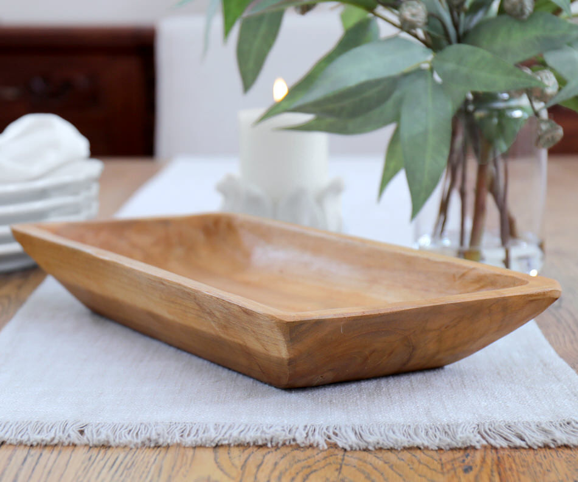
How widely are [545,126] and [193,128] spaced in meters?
1.22

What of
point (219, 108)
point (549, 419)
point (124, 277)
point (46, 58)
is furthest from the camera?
point (46, 58)

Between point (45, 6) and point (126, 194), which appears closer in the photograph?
point (126, 194)

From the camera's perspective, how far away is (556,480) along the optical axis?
0.32 metres

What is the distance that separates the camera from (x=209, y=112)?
163 centimetres

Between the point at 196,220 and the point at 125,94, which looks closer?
the point at 196,220

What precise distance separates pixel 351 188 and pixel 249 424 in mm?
726

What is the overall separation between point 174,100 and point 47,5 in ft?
3.56

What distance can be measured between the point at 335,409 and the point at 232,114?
1.31m

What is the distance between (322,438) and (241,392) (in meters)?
0.07

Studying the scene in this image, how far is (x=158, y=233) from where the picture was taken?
2.00ft

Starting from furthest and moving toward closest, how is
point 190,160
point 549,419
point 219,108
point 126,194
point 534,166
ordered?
point 219,108 → point 190,160 → point 126,194 → point 534,166 → point 549,419

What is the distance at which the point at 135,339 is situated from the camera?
487 millimetres

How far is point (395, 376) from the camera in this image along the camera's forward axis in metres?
0.41

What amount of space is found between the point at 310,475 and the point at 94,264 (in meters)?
0.22

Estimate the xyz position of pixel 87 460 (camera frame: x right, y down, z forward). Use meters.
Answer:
(-0.09, 0.10, 0.33)

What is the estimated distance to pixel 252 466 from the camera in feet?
1.07

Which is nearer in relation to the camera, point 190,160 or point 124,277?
point 124,277

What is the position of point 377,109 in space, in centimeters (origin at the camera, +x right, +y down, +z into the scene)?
(6, -9, 50)

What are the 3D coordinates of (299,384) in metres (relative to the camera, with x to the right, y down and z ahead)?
(0.01, 0.08, 0.39)

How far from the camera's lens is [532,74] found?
45 cm

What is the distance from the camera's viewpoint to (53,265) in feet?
1.70

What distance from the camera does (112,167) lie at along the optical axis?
1315 mm
